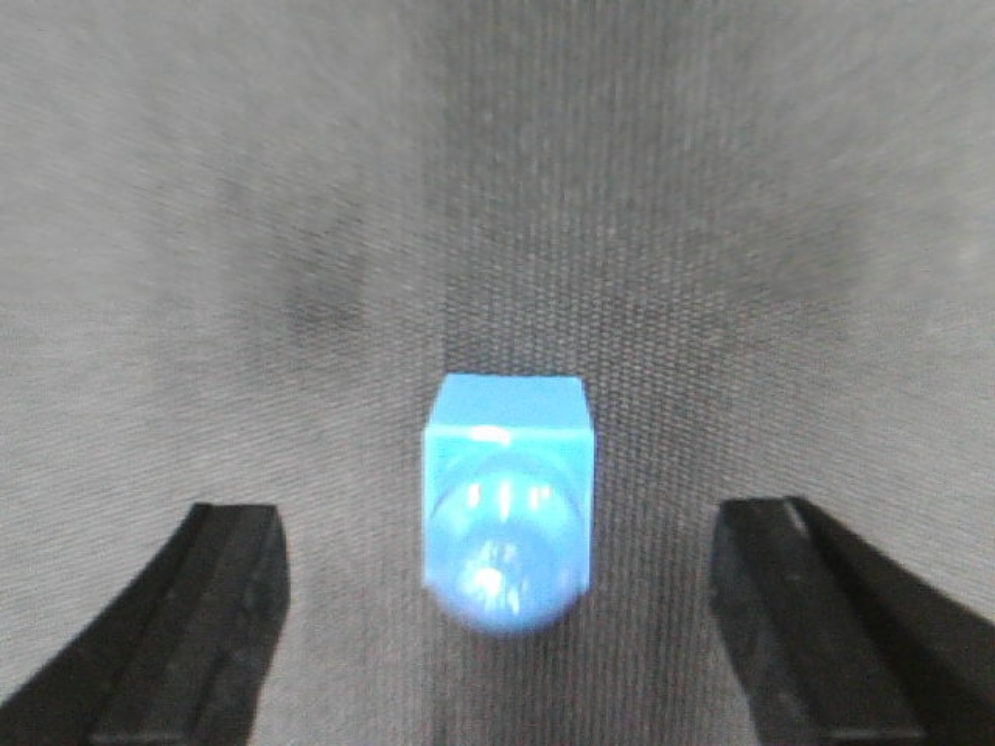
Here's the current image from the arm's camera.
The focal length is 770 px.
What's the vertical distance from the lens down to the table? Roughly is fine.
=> ~160mm
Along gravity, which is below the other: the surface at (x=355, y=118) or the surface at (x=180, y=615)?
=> The surface at (x=355, y=118)
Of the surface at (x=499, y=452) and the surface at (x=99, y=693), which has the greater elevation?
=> The surface at (x=99, y=693)
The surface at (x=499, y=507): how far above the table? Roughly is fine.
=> ~50mm
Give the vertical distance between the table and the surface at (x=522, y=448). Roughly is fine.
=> ~39mm
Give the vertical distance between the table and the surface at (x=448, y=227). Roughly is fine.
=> ~0mm
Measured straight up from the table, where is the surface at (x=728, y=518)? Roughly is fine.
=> ~62mm
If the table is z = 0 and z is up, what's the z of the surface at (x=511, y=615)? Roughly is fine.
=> ~53mm
